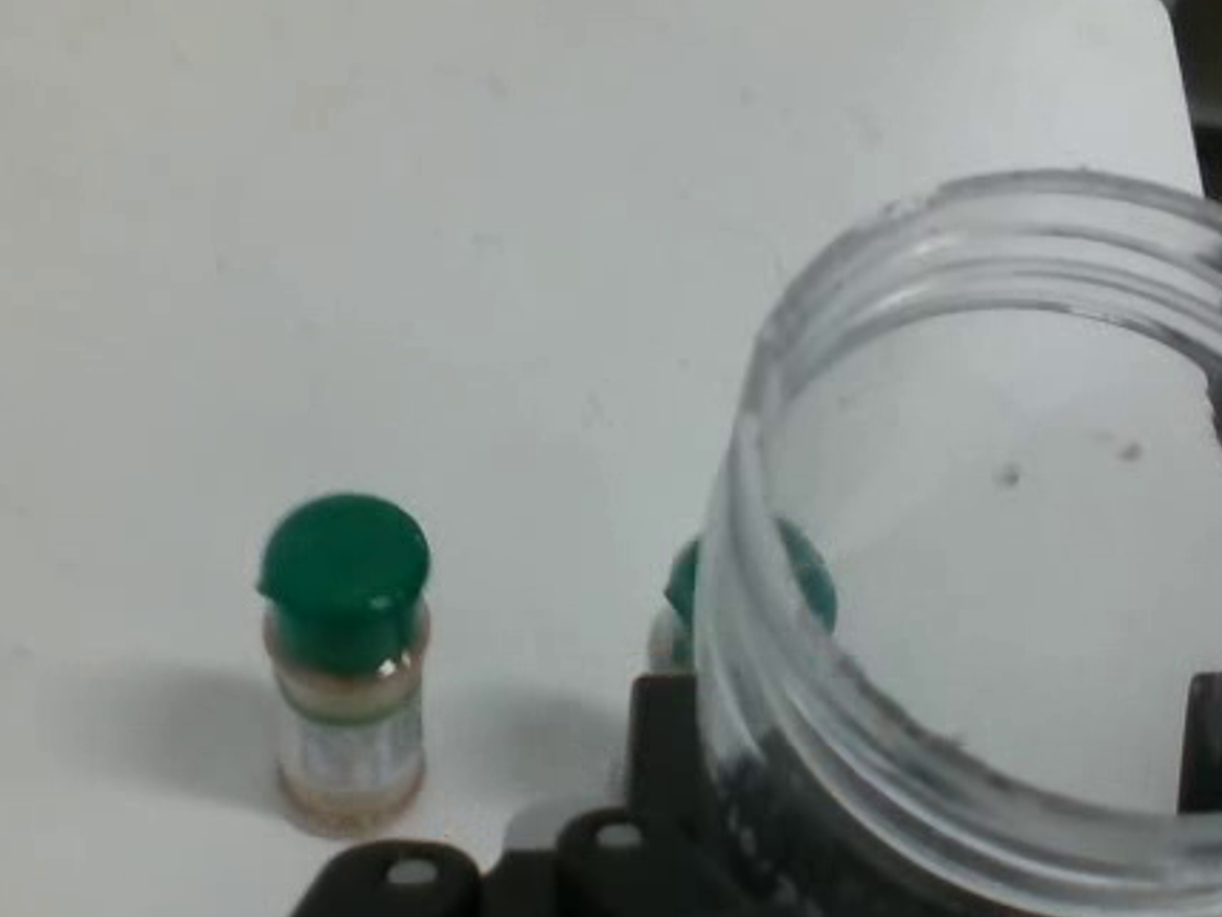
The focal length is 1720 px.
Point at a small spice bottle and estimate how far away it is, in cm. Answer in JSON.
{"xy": [346, 565], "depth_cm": 37.7}
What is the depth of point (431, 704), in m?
0.476
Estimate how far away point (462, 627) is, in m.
0.493
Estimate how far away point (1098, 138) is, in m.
0.671
